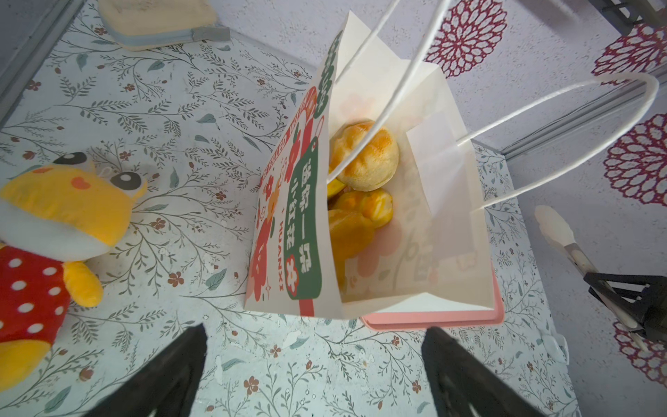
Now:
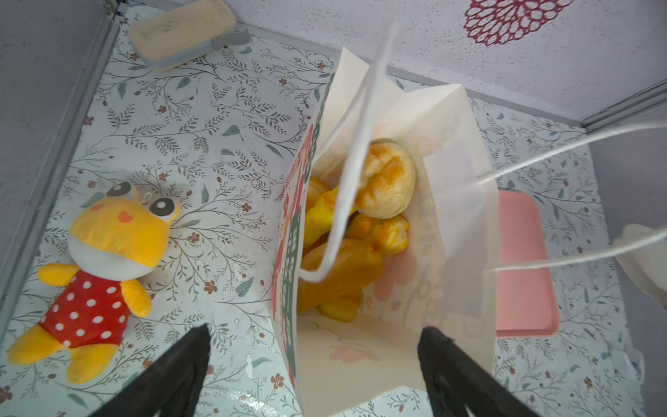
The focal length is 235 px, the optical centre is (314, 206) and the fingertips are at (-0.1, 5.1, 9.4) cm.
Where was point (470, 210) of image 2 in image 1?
[452, 169]
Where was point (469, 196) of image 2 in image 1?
[450, 157]
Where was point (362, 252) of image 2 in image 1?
[354, 216]
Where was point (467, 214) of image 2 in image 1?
[449, 173]
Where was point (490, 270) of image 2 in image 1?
[476, 210]
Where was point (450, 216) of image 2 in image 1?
[434, 177]
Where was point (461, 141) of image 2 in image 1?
[440, 112]
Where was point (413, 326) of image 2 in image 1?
[405, 285]
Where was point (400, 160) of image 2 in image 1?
[387, 132]
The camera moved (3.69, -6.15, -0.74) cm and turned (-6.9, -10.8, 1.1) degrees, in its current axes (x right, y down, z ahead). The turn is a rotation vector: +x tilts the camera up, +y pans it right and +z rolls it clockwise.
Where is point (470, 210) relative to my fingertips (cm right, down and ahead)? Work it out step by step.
Match in image 1: (452, 169)
Lens distortion: small
With the camera's turn undone = (452, 169) rotated by (6.9, 10.8, -1.1) degrees = (524, 128)
Disparity in y = 128 - 210 = -82 px
Pixels from centre = 128 - 206 = -78 px
Depth = (focal length * move down - pixels from centre * move ahead) / disparity = (235 * (-6.15) - (-78) * (-0.74)) / (-82) = (-1445.25 - 57.72) / (-82) = -1502.97 / (-82) = 18.3 cm
Right of the camera: about 12.3 cm
Down from the camera: about 0.3 cm
From the fingertips = (right, down, depth) - fingertips = (12.3, 0.3, 18.3) - (-0.1, 5.1, 9.4) = (12.4, -4.8, 8.9) cm
Would the fingertips close on that exact spot? no
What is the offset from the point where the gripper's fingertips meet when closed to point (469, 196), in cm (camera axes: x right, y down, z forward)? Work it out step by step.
Match in image 1: (450, 157)
Lens distortion: small
With the camera's turn undone = (450, 157) rotated by (6.9, 10.8, -1.1) degrees = (523, 113)
Disparity in y = 113 - 196 = -83 px
Pixels from centre = 113 - 206 = -93 px
Depth = (focal length * move down - pixels from centre * move ahead) / disparity = (235 * (-6.15) - (-93) * (-0.74)) / (-83) = (-1445.25 - 68.82) / (-83) = -1514.07 / (-83) = 18.2 cm
Right of the camera = (x - centre x) * depth / focal length = (469 - 314) * 18.2 / 235 = 12.0 cm
Down from the camera = (y - centre y) * depth / focal length = (196 - 206) * 18.2 / 235 = -0.8 cm
From the fingertips = (right, down, depth) - fingertips = (12.0, -0.8, 18.2) - (-0.1, 5.1, 9.4) = (12.1, -5.9, 8.8) cm
Would the fingertips close on that exact spot? no
